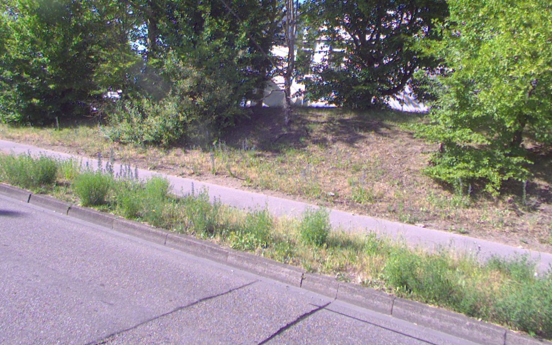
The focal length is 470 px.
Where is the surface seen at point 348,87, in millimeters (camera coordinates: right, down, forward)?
(2614, -2981, 17168)

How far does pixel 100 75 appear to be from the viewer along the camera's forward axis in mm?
15599

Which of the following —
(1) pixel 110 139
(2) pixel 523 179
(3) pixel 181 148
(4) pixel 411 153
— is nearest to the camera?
(2) pixel 523 179

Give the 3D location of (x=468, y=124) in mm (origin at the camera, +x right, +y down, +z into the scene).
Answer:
(4372, -1058, 10948)

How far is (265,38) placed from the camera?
1764cm

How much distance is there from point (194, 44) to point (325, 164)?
768 centimetres

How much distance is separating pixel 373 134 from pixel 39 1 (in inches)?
523

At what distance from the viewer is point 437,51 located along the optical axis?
37.8 ft

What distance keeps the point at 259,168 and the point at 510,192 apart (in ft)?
18.3

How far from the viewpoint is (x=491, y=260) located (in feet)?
20.6

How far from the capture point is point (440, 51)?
37.8 ft

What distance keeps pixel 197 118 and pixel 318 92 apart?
4214 millimetres

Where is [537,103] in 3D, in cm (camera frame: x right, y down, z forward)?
(511, -131, 946)

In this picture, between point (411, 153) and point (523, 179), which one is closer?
point (523, 179)

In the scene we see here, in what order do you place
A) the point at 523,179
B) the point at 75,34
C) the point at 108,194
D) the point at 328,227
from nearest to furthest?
the point at 328,227 < the point at 108,194 < the point at 523,179 < the point at 75,34

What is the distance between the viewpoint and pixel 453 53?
11.1 m

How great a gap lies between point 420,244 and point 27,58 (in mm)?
14381

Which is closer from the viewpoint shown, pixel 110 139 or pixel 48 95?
pixel 110 139

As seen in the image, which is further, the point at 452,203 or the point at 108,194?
the point at 452,203

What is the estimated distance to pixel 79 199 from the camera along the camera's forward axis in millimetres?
7510

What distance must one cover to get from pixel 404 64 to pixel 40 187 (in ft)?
33.0

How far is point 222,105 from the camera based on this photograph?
1360 centimetres

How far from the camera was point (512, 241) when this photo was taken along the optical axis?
27.1 feet
